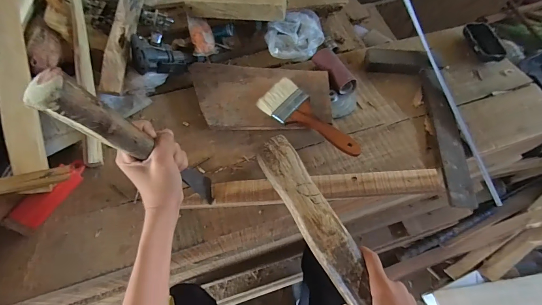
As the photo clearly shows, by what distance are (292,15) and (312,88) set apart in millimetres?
183

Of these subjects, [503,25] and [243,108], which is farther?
[503,25]

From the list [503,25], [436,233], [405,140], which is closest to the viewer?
[405,140]

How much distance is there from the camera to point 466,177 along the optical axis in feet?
1.47

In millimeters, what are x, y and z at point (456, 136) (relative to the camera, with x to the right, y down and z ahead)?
(315, -27, 486)

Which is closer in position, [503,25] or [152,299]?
[152,299]

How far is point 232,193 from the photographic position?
0.42 meters

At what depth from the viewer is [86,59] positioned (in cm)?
48.4

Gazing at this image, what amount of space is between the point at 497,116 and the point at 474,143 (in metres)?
0.08

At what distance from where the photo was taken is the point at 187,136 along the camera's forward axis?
1.613 feet

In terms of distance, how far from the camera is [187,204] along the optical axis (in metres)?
0.42

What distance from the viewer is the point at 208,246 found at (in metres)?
0.43

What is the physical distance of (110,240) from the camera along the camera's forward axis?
1.347 feet

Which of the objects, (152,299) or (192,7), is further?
(192,7)

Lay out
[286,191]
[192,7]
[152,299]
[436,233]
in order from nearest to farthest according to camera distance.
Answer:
[152,299]
[286,191]
[192,7]
[436,233]

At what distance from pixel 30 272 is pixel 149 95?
32.9 cm

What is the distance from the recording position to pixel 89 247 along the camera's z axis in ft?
1.32

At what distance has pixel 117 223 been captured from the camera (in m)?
0.42

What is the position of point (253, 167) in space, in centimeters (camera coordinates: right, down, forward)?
(-2.8, 2.5, 46.3)

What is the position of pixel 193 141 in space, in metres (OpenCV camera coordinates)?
(-0.132, -0.019, 0.486)

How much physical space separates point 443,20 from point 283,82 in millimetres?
973

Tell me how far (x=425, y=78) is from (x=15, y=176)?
678 millimetres

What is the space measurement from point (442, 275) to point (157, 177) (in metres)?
0.99
